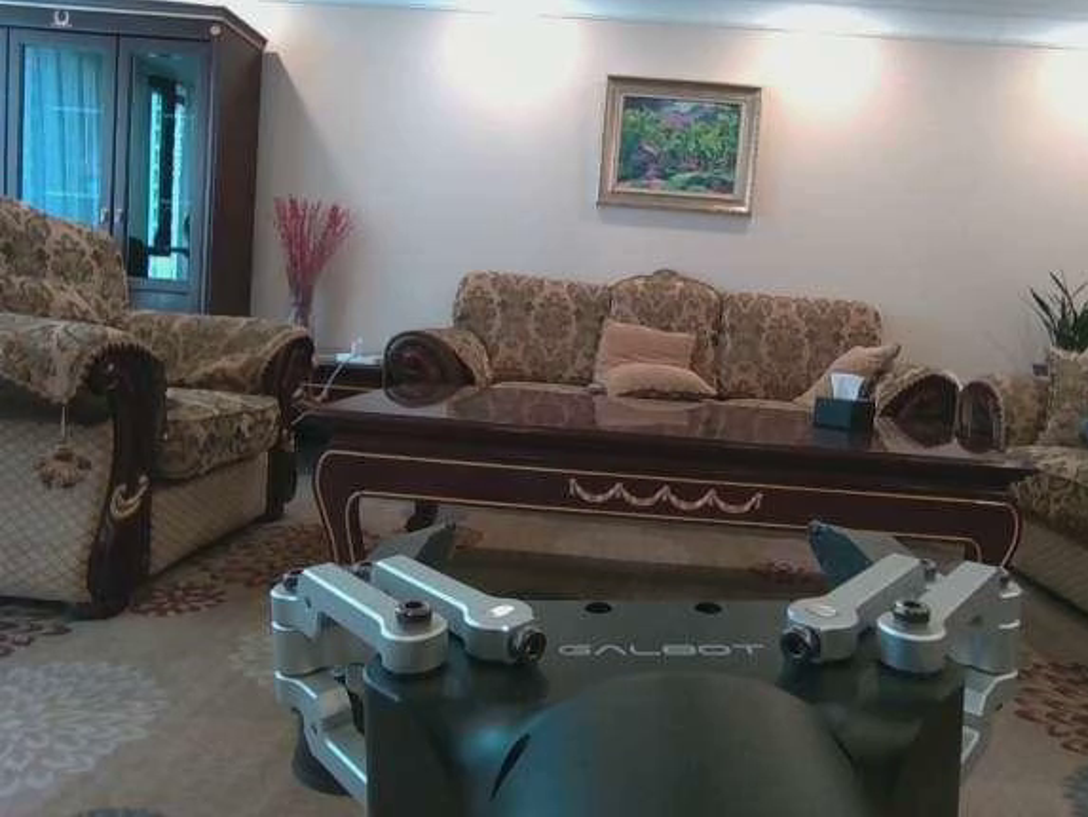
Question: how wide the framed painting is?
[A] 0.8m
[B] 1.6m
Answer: A

